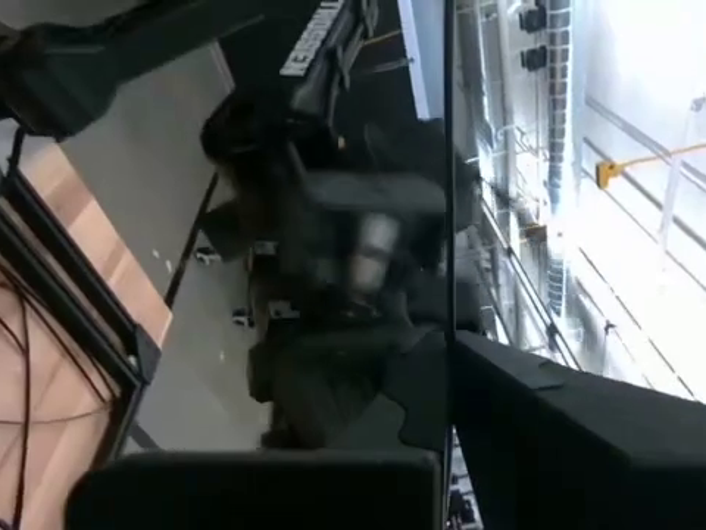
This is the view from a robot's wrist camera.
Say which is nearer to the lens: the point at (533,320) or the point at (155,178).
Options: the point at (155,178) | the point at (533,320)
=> the point at (155,178)
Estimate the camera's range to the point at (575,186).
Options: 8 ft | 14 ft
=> 14 ft
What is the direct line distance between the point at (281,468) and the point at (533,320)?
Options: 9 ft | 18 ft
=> 18 ft
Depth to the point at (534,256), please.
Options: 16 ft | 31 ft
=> 16 ft
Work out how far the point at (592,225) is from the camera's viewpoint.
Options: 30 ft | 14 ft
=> 14 ft
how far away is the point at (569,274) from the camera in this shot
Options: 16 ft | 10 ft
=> 16 ft
